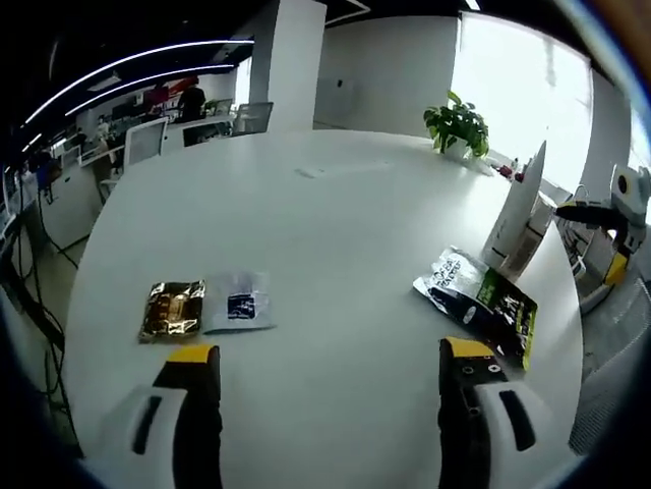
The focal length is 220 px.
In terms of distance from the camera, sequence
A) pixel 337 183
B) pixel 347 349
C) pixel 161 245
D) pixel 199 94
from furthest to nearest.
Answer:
pixel 199 94, pixel 337 183, pixel 161 245, pixel 347 349

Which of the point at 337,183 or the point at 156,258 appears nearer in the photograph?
the point at 156,258

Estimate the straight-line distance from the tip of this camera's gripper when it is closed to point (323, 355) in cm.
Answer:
2.9

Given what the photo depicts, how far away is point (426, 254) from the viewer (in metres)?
0.241

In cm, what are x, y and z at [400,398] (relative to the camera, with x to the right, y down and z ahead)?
(4.7, 10.3, 11.1)

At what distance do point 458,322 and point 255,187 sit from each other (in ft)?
1.129

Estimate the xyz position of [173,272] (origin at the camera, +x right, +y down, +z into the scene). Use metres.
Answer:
(-0.158, 0.028, 0.174)

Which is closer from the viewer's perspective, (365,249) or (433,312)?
(433,312)

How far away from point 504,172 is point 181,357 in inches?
65.20

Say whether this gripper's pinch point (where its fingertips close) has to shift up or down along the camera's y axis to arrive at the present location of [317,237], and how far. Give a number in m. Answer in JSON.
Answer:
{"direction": "up", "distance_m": 0.058}

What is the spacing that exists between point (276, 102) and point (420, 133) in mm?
1814

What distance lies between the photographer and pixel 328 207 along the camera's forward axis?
1.001ft

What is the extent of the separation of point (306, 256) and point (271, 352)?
0.108 m

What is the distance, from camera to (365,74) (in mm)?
2323

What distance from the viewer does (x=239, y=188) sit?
13.09 inches

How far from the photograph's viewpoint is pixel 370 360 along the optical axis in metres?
0.135

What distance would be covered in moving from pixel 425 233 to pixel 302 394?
0.248m

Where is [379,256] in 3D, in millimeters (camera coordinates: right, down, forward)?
(54, 12, 229)

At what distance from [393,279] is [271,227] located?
0.151m

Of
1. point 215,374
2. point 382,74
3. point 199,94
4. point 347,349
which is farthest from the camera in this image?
point 199,94

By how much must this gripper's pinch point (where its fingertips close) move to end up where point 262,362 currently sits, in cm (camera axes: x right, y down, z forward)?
(-4.3, 2.9, 0.2)

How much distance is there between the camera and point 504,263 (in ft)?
0.664

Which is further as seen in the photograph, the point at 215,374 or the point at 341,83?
the point at 341,83

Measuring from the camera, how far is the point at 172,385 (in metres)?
0.053

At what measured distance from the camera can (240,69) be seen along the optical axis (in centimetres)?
333.3

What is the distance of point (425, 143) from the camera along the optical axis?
3.977 ft

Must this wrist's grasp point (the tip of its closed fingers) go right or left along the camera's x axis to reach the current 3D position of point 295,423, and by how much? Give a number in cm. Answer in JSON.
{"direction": "left", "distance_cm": 1.8}
